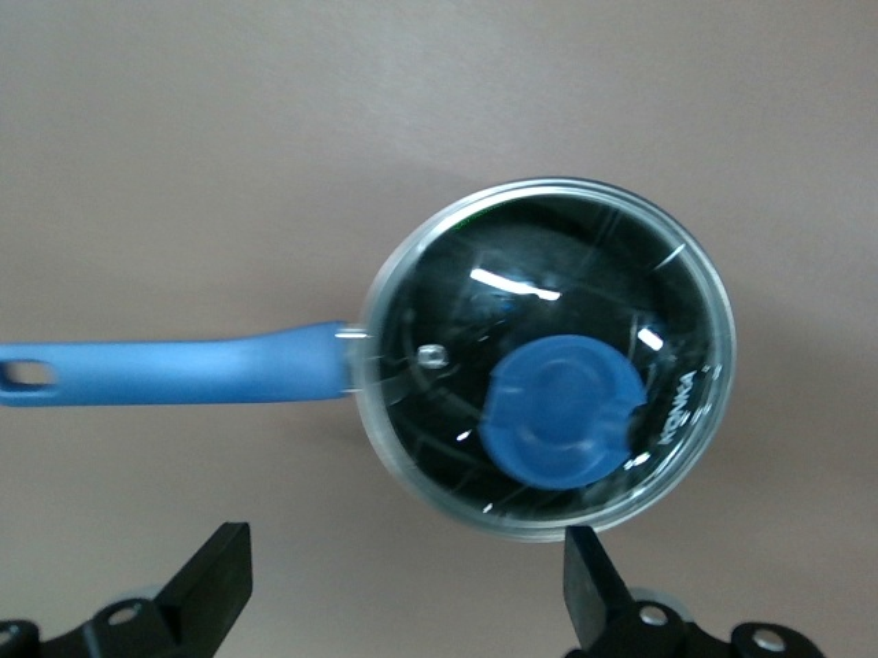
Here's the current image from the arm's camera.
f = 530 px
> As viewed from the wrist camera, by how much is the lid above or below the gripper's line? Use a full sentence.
In the end effector frame, the vertical misalignment between the approach axis and the lid is 4.7 cm up.
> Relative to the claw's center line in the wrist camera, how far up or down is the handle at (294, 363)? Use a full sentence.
The gripper's vertical error to the handle, expressed in its own frame, is 4.2 cm up.
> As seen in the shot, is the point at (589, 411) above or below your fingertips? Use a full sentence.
In the shot, the point at (589, 411) is above the fingertips.
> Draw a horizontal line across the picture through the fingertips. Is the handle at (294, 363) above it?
Yes.
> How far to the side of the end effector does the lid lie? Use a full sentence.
I need to move sideways to line up with the lid, and the move is 5.1 cm right.
